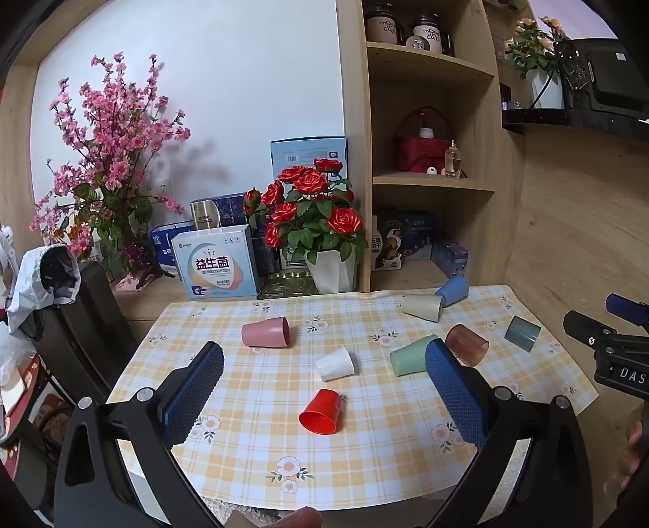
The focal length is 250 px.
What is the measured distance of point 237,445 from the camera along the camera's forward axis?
1.114 feet

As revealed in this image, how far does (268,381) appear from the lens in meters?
0.480

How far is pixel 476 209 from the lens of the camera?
2.396ft

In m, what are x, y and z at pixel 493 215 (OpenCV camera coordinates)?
(0.544, -0.171, 0.647)

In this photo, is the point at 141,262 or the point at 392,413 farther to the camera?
the point at 141,262

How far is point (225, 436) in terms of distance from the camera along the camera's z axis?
0.353 meters

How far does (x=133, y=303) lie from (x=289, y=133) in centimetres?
93.6

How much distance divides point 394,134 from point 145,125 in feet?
3.025

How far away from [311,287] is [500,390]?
812 mm

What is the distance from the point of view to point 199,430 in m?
0.357

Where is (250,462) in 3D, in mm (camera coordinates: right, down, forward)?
(-121, 322, 311)

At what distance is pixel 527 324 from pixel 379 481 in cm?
51.6

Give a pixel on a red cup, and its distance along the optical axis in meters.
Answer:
(320, 411), 0.353 meters

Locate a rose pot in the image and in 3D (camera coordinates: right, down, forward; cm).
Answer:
(330, 270), at (2.3, 0.3, 71.7)

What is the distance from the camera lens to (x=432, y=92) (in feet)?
2.473

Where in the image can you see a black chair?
[77, 324]

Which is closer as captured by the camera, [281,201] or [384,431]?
[384,431]

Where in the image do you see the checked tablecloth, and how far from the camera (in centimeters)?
(251, 454), 32.6 centimeters

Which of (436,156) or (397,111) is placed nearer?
(436,156)

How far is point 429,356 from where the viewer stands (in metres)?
0.108

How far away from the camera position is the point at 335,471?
30.1cm
